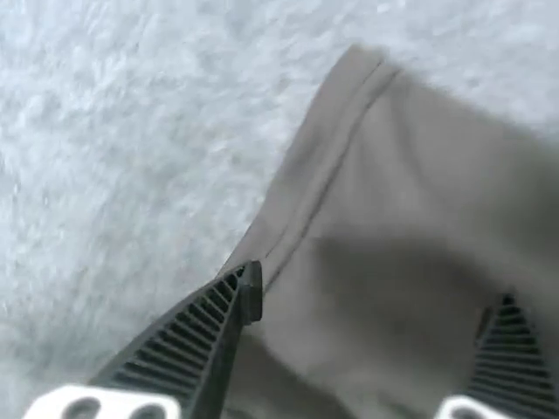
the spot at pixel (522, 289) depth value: 140 millimeters
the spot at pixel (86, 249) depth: 180 millimeters
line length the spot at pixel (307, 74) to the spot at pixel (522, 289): 115 millimeters
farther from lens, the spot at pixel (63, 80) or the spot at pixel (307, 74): The spot at pixel (63, 80)
